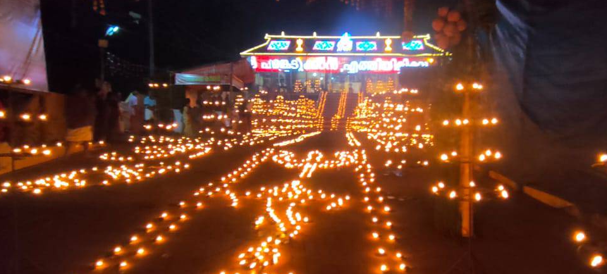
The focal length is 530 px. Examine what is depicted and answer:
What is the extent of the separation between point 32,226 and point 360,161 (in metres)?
8.41

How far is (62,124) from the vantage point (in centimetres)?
1347

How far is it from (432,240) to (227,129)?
60.6 ft

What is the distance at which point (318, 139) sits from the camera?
21.3m

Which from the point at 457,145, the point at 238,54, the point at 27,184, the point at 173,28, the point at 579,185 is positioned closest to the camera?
the point at 457,145

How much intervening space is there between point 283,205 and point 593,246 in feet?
14.5

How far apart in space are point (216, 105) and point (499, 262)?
19.2m

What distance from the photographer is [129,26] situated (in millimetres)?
26253

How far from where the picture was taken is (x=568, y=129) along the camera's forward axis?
630 centimetres

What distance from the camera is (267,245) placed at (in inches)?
217

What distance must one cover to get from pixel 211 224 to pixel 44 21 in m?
15.1

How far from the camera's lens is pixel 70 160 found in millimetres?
12495

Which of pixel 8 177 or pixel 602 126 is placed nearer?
pixel 602 126

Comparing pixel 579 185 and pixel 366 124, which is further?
pixel 366 124

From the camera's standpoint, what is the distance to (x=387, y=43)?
34.0 metres

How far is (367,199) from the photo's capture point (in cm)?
810

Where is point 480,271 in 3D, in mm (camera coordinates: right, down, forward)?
(1560, 1183, 4591)

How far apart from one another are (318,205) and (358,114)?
25499 millimetres

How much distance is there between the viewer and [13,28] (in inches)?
468

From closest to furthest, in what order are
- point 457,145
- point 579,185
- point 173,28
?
point 457,145 < point 579,185 < point 173,28

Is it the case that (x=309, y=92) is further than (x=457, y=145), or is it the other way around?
(x=309, y=92)

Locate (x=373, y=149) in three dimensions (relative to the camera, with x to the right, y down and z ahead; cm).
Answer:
(228, 39, 1712)

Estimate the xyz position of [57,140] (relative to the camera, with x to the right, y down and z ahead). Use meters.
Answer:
(-5.88, 0.08, 13.03)
